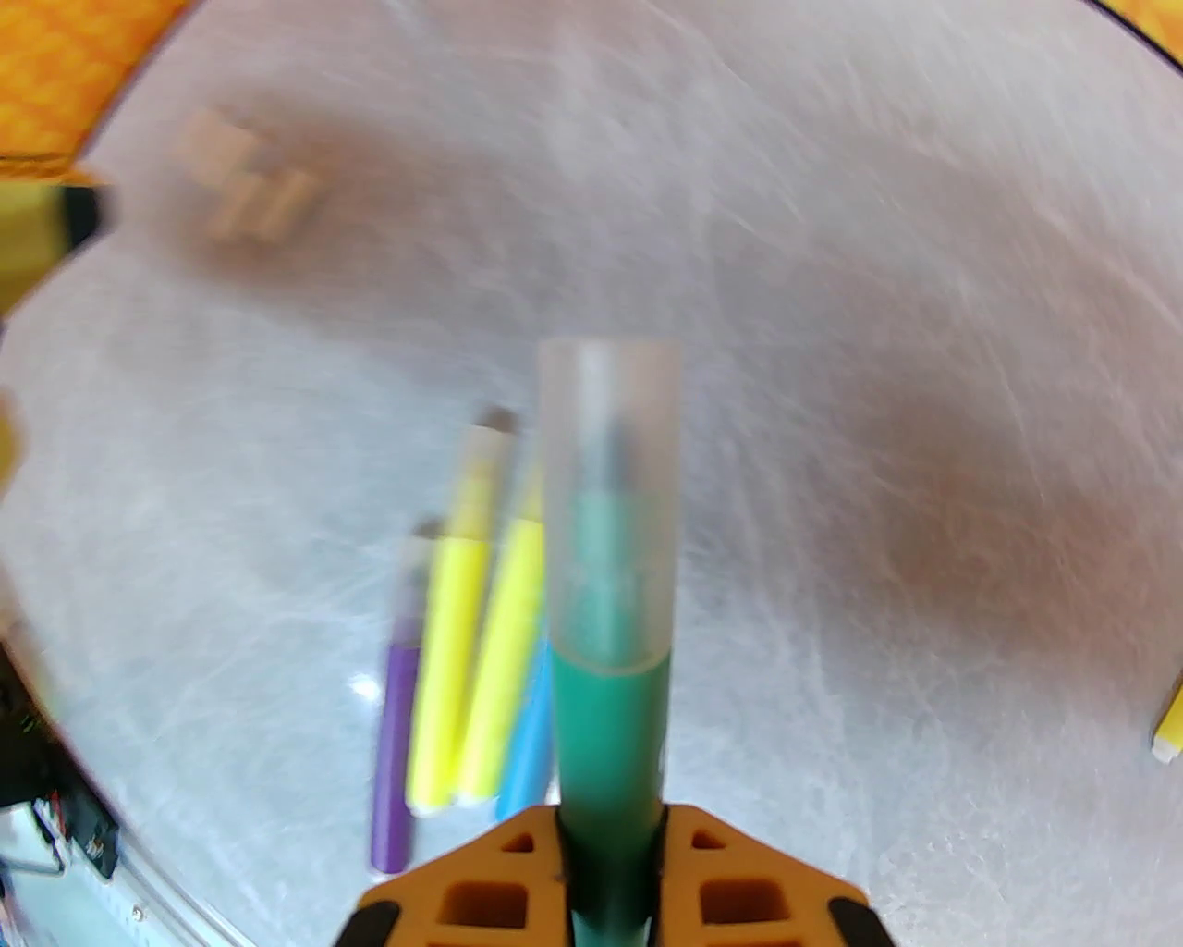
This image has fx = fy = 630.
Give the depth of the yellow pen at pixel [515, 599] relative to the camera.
18.7 centimeters
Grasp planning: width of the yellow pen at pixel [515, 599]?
1.6 centimeters
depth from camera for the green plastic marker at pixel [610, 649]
6.6 centimeters
